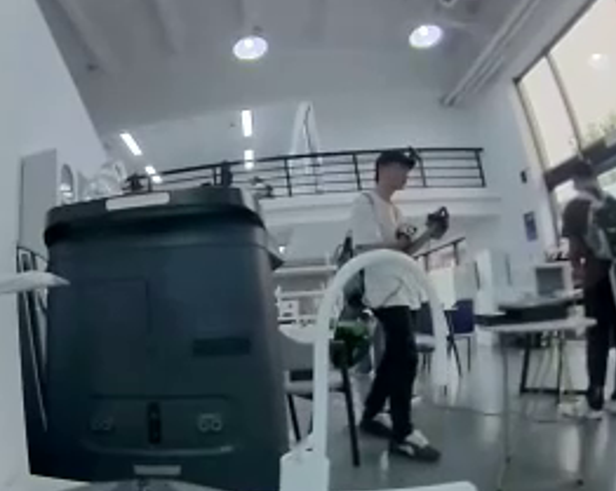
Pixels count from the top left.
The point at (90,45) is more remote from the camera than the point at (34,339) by 3.63 m.
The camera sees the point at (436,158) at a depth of 6.12 m.
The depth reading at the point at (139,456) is 0.57 m.
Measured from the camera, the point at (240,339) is 0.68 m away.
